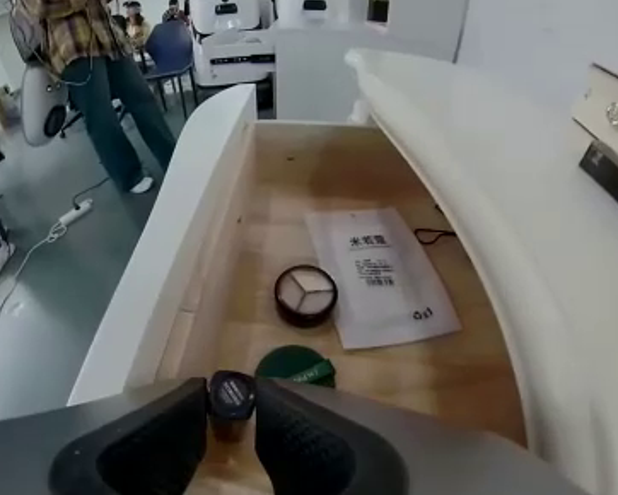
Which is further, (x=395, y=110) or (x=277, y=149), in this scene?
(x=277, y=149)

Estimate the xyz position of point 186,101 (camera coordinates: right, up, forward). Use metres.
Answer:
(-1.154, 1.508, 2.190)

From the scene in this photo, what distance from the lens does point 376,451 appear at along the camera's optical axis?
0.053 m

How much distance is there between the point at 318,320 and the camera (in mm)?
199

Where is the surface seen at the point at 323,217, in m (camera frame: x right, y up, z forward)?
(0.016, 0.032, 0.284)

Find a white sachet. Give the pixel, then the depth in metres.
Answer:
(378, 275), 0.241 metres

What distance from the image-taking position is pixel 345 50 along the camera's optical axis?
721 mm

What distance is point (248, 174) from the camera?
0.246 meters

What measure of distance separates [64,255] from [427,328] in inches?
56.97

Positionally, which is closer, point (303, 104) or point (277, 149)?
point (277, 149)

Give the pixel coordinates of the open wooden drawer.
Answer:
[250, 234]

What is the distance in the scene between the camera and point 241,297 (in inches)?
8.21

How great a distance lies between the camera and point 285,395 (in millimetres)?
84

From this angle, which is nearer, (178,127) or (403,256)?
(403,256)

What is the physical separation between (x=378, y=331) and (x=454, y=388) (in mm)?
76

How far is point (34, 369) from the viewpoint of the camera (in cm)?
55.8

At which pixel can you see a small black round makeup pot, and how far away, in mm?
[229, 395], 94 mm

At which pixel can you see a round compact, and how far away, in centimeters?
[304,296], 20.5 centimeters

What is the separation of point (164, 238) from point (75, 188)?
1.845 m

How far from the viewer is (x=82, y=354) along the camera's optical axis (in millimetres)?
658

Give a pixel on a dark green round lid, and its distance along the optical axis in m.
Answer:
[296, 364], 0.175 m

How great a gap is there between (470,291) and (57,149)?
291.7 cm
